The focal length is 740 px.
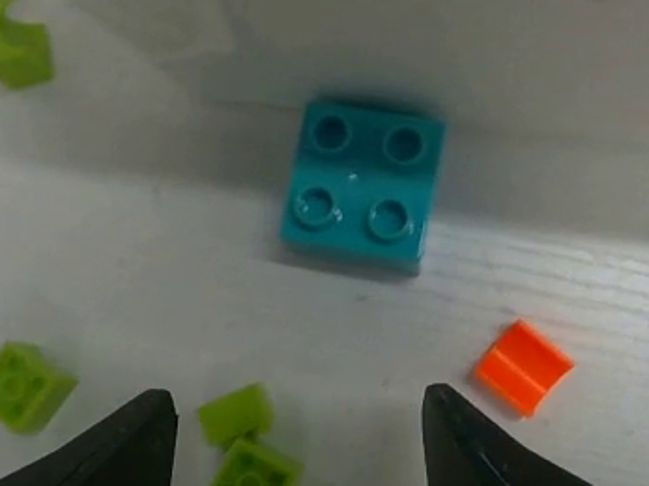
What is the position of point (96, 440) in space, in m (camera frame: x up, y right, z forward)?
(-0.030, -0.035, 0.111)

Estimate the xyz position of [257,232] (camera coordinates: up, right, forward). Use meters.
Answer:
(0.002, -0.016, 0.182)

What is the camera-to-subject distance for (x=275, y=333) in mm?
177

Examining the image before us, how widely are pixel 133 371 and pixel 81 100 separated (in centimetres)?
7.2

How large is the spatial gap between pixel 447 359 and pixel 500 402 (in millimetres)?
15

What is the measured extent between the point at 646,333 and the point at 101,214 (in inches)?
5.28

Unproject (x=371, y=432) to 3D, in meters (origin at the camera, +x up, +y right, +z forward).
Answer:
(-0.044, 0.011, 0.170)

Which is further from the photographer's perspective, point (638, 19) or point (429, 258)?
point (429, 258)

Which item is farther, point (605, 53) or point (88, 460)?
point (605, 53)

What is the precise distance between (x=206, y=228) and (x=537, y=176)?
8.1 centimetres

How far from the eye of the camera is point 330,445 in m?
0.17

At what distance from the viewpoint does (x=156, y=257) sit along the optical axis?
7.26 inches

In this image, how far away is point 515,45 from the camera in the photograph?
0.12 m

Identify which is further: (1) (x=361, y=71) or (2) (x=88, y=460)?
(1) (x=361, y=71)

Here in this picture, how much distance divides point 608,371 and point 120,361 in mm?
116

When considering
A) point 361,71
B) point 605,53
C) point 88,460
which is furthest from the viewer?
point 361,71

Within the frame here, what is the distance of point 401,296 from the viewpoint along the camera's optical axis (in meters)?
0.17

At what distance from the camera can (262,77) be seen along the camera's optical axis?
163mm

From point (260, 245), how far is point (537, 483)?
0.343 feet

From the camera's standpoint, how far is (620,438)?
0.16m

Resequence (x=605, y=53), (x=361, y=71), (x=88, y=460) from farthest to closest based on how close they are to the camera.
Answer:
1. (x=361, y=71)
2. (x=605, y=53)
3. (x=88, y=460)

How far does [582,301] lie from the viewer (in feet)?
0.56

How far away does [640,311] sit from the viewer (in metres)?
0.17
